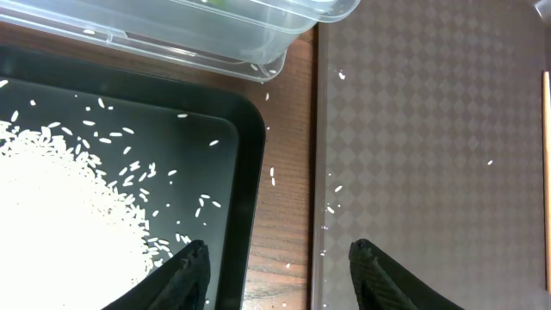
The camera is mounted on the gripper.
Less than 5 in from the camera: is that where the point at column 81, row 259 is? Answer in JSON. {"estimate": false}
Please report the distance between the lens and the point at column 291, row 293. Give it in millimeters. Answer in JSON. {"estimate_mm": 220}
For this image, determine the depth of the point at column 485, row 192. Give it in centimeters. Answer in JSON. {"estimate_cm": 28.0}
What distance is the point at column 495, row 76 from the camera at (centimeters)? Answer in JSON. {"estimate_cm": 29.1}
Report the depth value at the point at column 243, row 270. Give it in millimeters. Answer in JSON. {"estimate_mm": 174}
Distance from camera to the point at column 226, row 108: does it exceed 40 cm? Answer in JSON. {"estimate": false}
